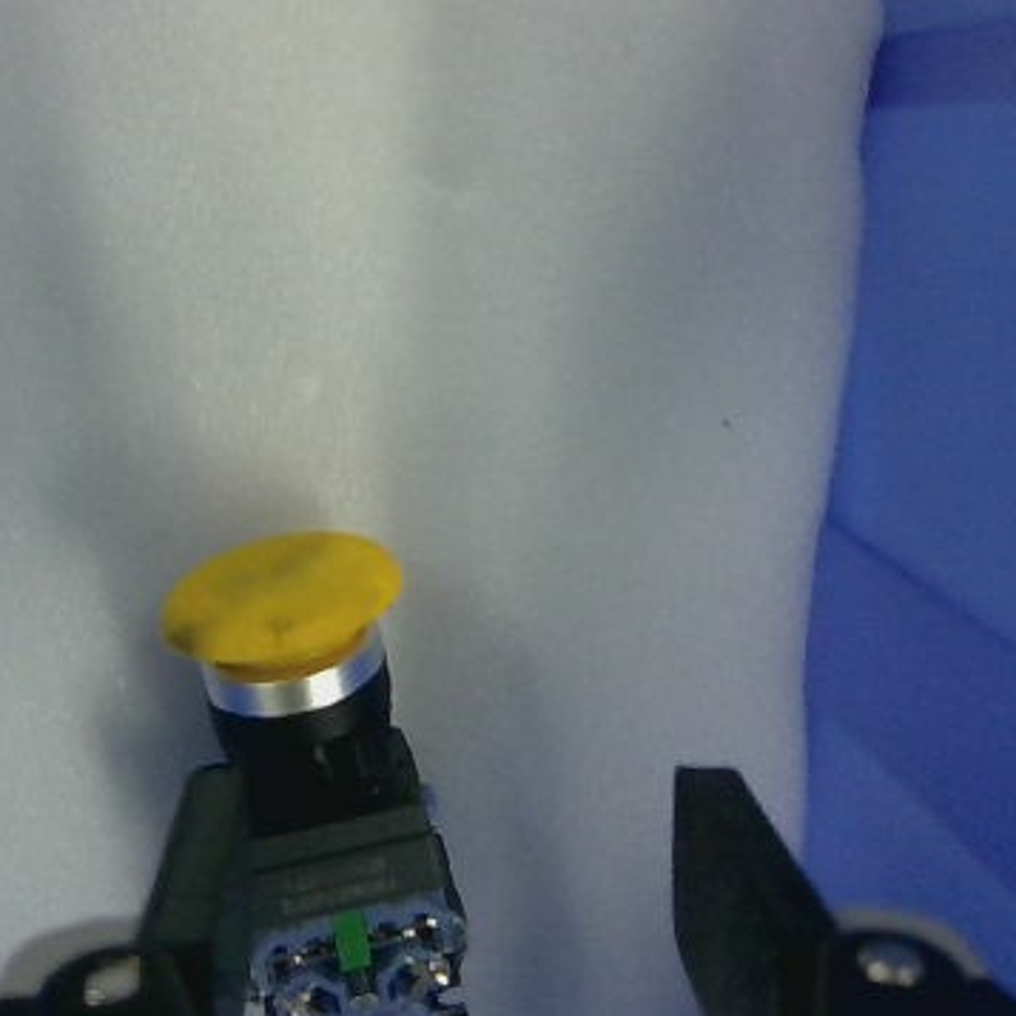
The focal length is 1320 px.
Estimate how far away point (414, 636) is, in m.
0.237
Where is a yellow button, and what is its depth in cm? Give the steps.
Location: (277, 607)
Edges: (165, 637), (402, 578)
Size in pixels = sqrt((402 - 165)^2 + (637 - 578)^2) = 244 px
Physical size ≈ 3.9 cm
Depth = focal length * physical size / size in pixels = 1320 * 3.9 / 244 = 21.1 cm
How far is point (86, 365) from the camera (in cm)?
22.5
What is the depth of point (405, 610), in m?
0.237
